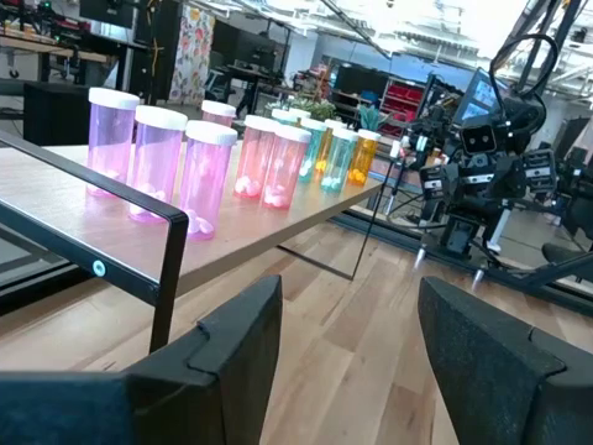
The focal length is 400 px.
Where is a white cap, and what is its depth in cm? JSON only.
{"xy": [109, 98], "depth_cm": 22.8}
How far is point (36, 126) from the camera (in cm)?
290.1
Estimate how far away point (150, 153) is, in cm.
21.5
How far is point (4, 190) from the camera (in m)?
0.218
